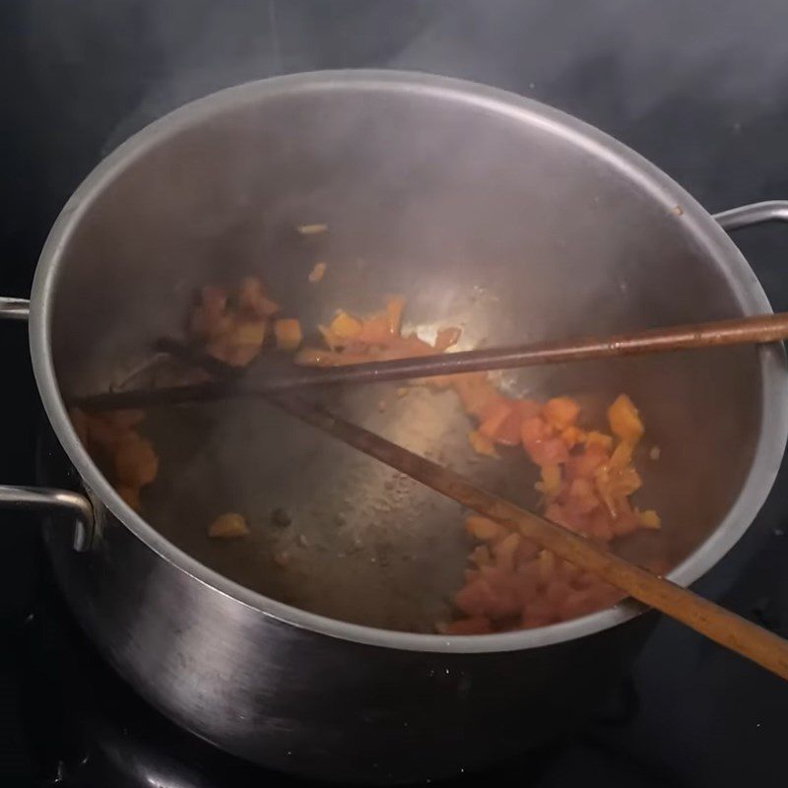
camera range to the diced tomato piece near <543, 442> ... 48.9 cm
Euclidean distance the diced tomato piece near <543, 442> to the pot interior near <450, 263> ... 6.4 cm
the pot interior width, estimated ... 20.9 cm
